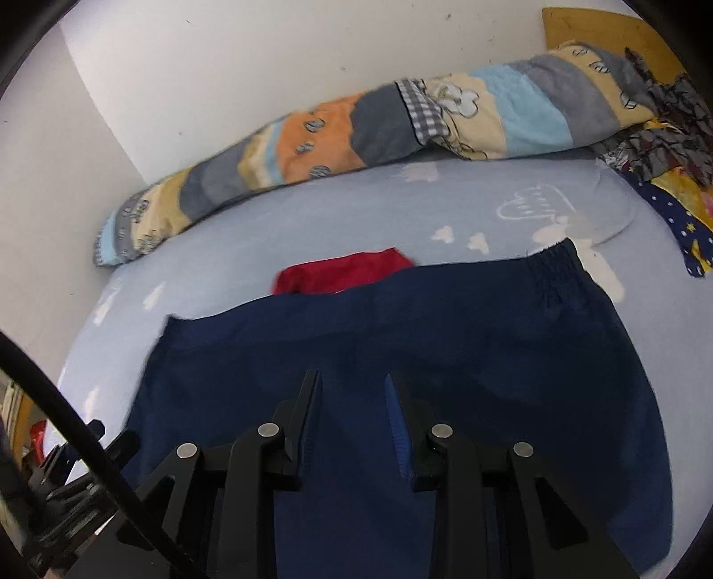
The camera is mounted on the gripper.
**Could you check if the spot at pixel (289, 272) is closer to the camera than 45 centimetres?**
yes

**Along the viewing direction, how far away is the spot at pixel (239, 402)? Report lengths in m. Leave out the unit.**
0.242

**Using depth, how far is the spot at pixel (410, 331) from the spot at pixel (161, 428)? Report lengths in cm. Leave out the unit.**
29.8

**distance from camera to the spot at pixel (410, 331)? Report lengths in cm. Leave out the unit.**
23.6

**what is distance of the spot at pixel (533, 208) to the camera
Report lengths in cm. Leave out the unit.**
28.8

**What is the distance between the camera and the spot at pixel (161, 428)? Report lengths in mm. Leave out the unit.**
238

